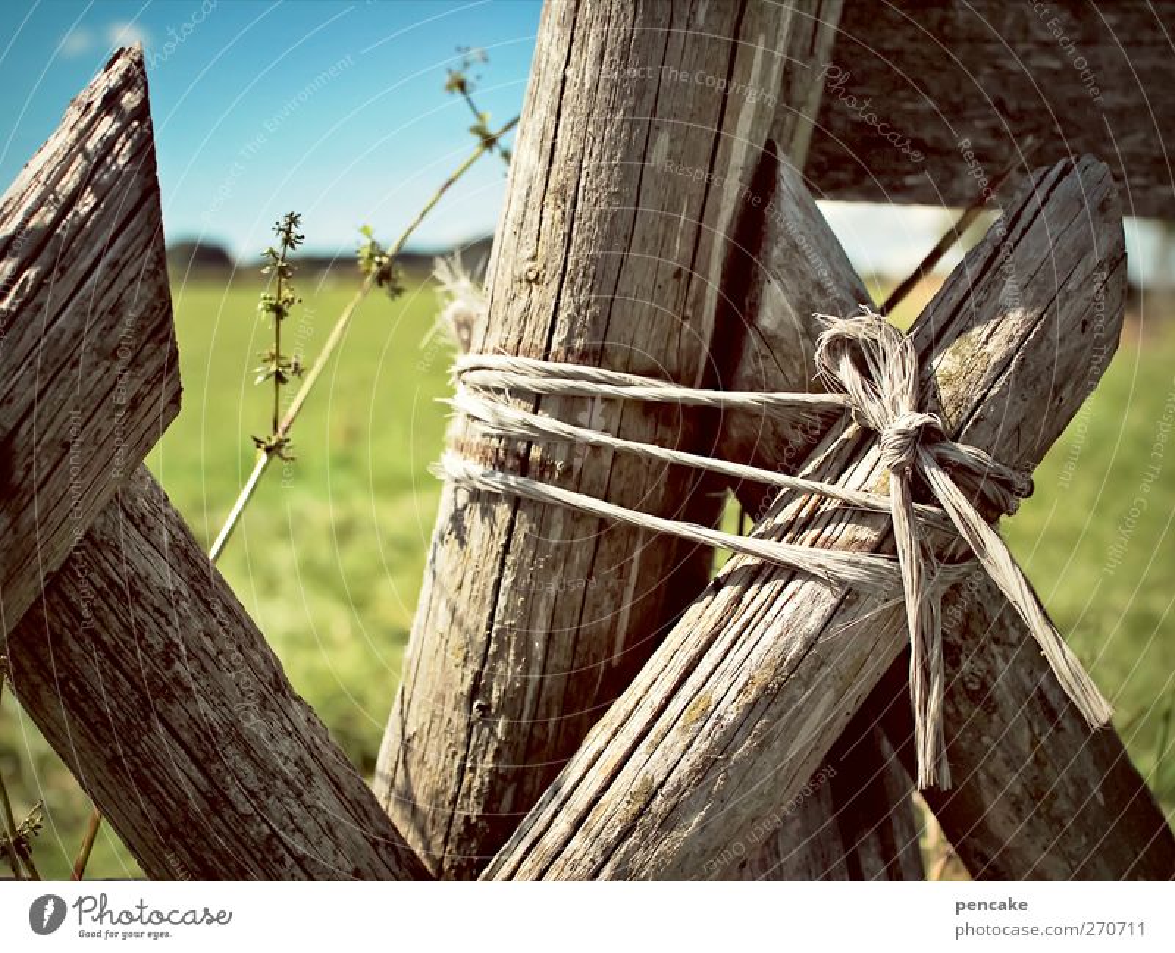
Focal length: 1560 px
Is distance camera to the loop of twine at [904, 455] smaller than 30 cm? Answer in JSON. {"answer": false}
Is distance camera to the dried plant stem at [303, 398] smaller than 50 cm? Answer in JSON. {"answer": false}
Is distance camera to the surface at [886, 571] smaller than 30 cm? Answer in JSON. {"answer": false}
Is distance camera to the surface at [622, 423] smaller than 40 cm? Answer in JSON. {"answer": false}
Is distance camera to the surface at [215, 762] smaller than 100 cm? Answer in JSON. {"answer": true}
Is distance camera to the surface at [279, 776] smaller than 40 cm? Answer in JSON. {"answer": false}
